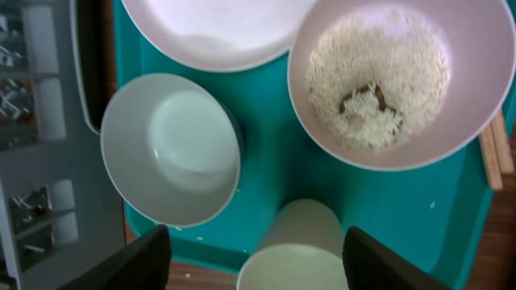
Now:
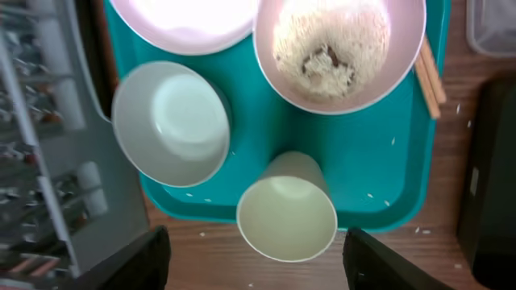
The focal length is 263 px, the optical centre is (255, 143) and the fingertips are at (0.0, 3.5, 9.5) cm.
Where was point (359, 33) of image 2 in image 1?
[412, 73]
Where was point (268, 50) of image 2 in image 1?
[301, 79]
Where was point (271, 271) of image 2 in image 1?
out of view
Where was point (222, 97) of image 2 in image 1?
[235, 125]
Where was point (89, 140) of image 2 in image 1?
[69, 153]
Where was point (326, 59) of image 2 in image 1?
[371, 100]
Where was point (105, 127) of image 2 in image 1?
[91, 139]
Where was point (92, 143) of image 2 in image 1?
[71, 157]
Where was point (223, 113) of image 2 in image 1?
[234, 142]
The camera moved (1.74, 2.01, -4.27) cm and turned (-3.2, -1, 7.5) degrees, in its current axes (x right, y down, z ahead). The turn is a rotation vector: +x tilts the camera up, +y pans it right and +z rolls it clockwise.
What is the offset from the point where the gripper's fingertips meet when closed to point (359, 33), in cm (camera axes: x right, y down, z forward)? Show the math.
In image 1: (412, 73)
Lens distortion: small
With the camera's turn undone = (412, 73) rotated by (3.2, 1, -7.5) degrees = (410, 35)
Disparity in x = 410 − 359 = 51 px
Pixels from centre = 410 − 255 = 155 px
Depth = (focal length × move right − pixels from centre × move ahead) / disparity = (263 × 1.74 − 155 × (-4.27)) / 51 = (457.62 − (-661.85)) / 51 = 1119.47 / 51 = 22.0 cm
Right of the camera = (x − centre x) × depth / focal length = (359 − 255) × 22.0 / 263 = 8.7 cm
Down from the camera = (y − centre y) × depth / focal length = (33 − 143) × 22.0 / 263 = -9.2 cm
From the fingertips = (right, down, depth) − fingertips = (8.7, -9.2, 22.0) − (0.0, 3.5, 9.5) = (8.7, -12.7, 12.5) cm
Between the fingers? no
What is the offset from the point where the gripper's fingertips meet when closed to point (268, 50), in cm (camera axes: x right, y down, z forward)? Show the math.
In image 1: (301, 79)
Lens distortion: small
With the camera's turn undone = (301, 79) rotated by (3.2, 1, -7.5) degrees = (297, 57)
Disparity in x = 297 − 268 = 29 px
Pixels from centre = 297 − 255 = 42 px
Depth = (focal length × move right − pixels from centre × move ahead) / disparity = (263 × 1.74 − 42 × (-4.27)) / 29 = (457.62 − (-179.34)) / 29 = 636.96 / 29 = 22.0 cm
Right of the camera = (x − centre x) × depth / focal length = (268 − 255) × 22.0 / 263 = 1.1 cm
Down from the camera = (y − centre y) × depth / focal length = (50 − 143) × 22.0 / 263 = -7.8 cm
From the fingertips = (right, down, depth) − fingertips = (1.1, -7.8, 22.0) − (0.0, 3.5, 9.5) = (1.1, -11.3, 12.5) cm
Between the fingers? no
